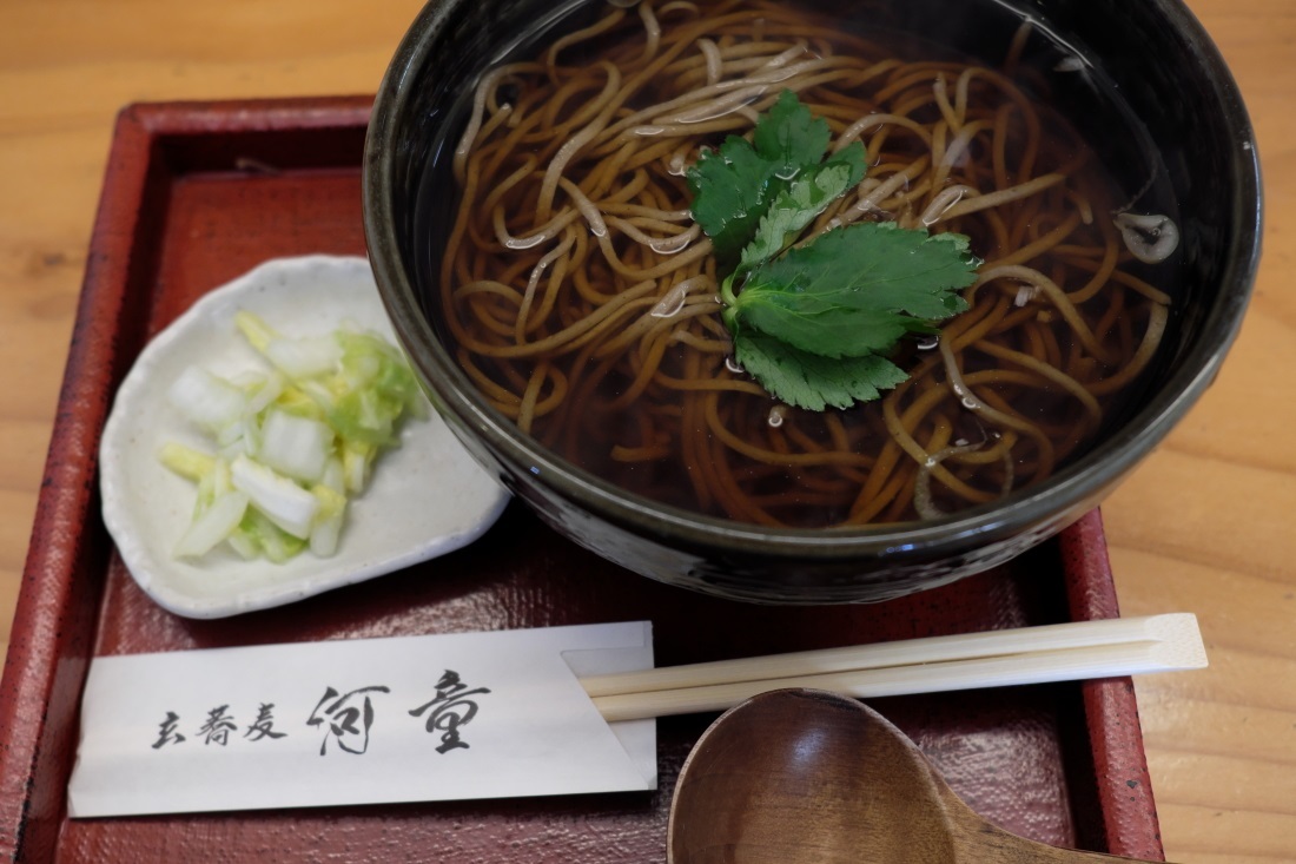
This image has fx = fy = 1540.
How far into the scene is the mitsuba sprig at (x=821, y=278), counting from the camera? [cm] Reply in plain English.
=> Maybe 28 cm.
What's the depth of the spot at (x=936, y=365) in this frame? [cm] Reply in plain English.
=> I'd say 28 cm.
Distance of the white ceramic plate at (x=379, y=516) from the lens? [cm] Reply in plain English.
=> Around 32 cm.
